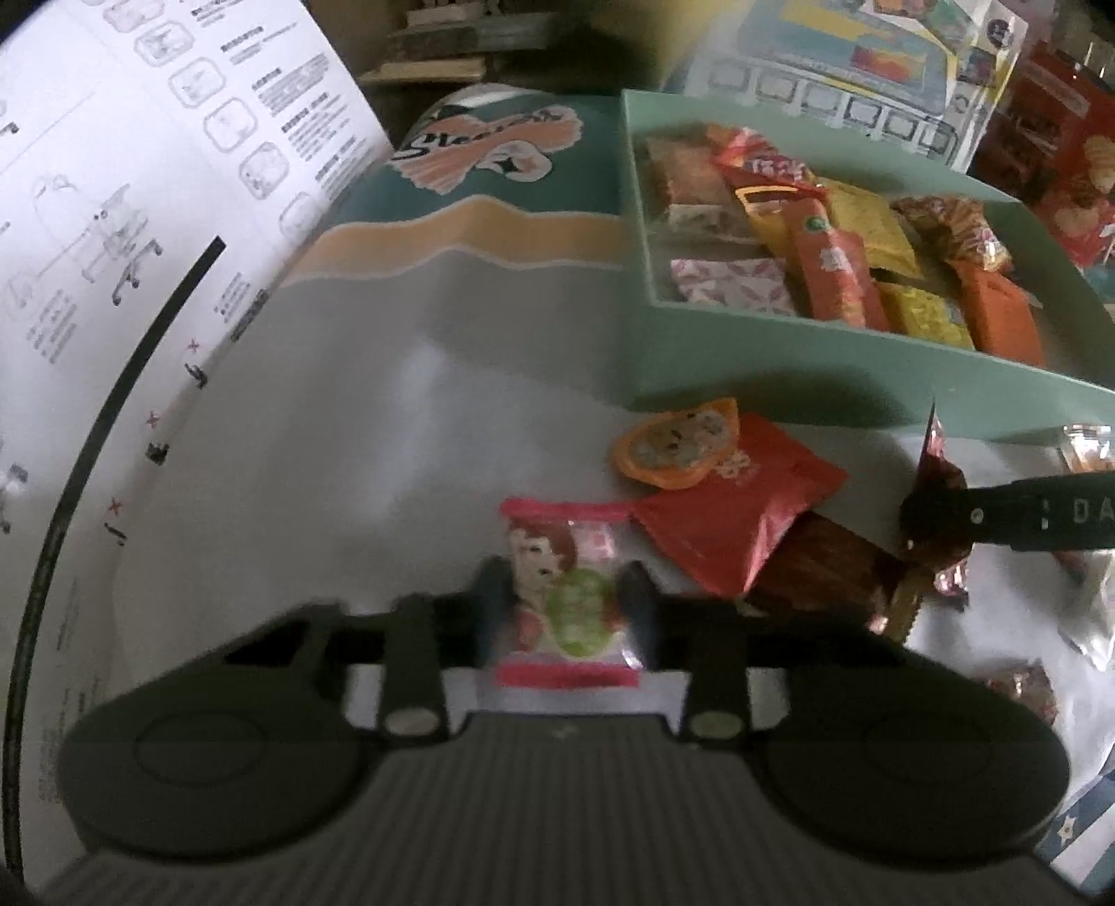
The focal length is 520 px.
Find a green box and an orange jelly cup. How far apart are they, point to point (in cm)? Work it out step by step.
Green box: at (802, 363), depth ~ 18.0 cm
Orange jelly cup: at (673, 443), depth ~ 18.7 cm
Offset across the image ~ 5.8 cm
Depth offset = 18.7 - 18.0 = 0.7 cm
Distance = sqrt(offset across the image**2 + depth offset**2) = sqrt(5.8**2 + 0.7**2) = 5.8 cm
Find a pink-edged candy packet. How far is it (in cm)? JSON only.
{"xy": [565, 593], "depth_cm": 14.5}
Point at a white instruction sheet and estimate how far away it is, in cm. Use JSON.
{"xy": [140, 244], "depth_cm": 18.3}
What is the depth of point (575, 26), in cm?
40.7
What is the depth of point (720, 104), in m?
0.29
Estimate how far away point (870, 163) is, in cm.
30.7
